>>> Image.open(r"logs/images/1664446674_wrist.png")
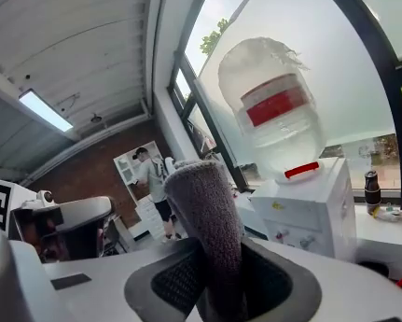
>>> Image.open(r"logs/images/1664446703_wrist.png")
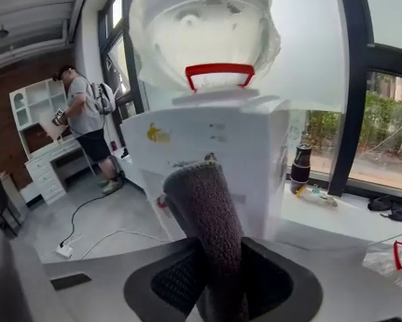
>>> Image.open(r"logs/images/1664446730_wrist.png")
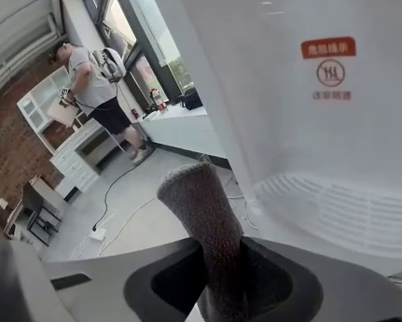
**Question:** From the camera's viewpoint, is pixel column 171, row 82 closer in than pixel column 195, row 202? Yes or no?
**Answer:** no

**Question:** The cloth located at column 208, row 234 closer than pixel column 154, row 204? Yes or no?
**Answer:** yes

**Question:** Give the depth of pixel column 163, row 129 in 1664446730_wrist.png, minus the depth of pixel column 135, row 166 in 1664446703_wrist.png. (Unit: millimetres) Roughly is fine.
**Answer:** 883 millimetres

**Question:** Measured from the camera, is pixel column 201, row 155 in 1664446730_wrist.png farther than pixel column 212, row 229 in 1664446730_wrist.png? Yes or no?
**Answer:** yes

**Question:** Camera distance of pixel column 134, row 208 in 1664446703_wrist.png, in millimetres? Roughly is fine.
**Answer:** 1335 millimetres

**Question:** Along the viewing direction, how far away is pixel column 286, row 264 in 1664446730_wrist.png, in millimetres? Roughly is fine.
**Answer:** 53 millimetres

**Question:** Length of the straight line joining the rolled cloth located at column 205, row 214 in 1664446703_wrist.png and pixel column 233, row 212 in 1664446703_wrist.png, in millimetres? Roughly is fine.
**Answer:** 20 millimetres

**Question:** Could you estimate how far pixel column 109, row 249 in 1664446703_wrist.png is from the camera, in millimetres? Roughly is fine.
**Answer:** 937 millimetres

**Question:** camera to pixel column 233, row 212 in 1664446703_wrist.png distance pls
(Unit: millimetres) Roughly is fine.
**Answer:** 91 millimetres

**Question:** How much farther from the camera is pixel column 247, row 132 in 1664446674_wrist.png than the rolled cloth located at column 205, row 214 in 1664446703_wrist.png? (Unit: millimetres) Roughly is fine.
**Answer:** 364 millimetres

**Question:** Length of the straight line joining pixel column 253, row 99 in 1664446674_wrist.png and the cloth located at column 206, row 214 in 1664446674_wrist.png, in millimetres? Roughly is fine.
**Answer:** 386 millimetres

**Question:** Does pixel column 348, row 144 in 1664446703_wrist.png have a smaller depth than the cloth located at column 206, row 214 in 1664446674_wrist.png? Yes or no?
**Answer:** no

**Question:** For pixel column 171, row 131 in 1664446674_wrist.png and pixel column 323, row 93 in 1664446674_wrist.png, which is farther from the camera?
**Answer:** pixel column 171, row 131 in 1664446674_wrist.png

